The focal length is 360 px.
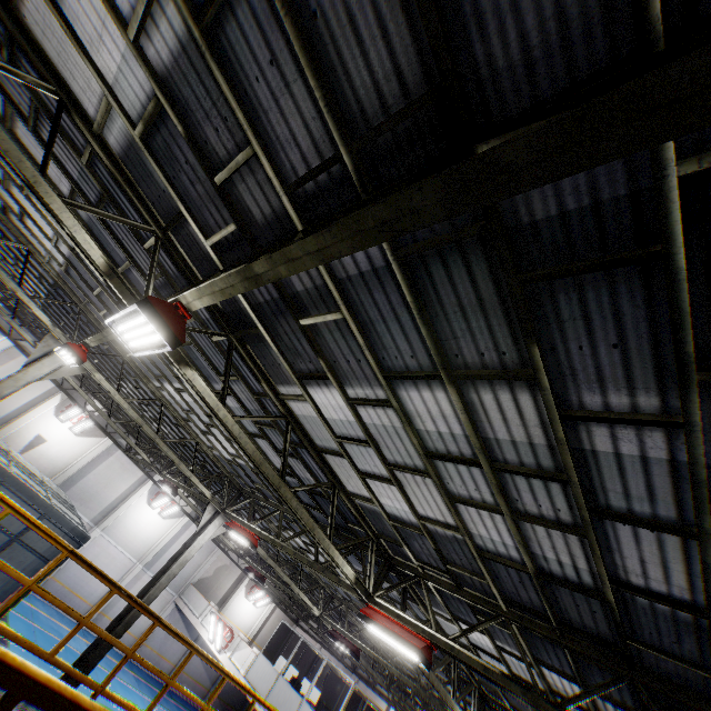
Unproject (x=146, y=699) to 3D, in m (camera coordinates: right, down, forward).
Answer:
(-12.26, 20.13, 20.81)

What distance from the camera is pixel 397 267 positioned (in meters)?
3.34

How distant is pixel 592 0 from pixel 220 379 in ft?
25.5

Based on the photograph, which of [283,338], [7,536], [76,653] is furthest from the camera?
[76,653]

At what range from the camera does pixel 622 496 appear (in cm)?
356

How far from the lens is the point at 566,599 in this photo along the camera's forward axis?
211 inches

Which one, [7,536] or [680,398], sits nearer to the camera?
[680,398]

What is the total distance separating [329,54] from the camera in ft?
8.59

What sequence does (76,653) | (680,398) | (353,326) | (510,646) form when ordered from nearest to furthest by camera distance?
1. (680,398)
2. (353,326)
3. (510,646)
4. (76,653)

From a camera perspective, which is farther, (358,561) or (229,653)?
(229,653)

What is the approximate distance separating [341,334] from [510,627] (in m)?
6.35

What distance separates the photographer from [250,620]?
3006cm

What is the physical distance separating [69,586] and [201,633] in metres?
8.63

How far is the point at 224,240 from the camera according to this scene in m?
4.76

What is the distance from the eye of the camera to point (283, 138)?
328cm

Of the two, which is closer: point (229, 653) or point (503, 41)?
point (503, 41)

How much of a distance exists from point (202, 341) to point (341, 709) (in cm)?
1828

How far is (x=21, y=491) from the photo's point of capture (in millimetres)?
13656

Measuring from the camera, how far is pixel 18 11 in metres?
4.32

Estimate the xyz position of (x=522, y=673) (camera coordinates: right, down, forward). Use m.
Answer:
(4.03, 7.68, 8.58)

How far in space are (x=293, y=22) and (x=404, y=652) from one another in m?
9.69

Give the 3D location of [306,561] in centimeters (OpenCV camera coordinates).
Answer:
(-136, 567, 979)

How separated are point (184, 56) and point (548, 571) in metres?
7.64
